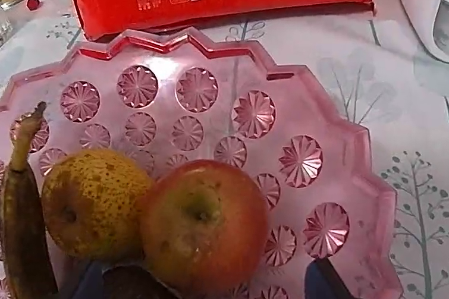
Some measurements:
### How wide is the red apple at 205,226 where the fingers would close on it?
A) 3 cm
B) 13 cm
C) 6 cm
C

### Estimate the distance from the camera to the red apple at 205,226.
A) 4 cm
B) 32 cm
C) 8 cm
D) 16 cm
D

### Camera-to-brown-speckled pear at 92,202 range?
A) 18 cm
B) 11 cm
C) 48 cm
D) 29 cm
A

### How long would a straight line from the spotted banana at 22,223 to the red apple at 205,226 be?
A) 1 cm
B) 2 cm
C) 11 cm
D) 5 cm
C

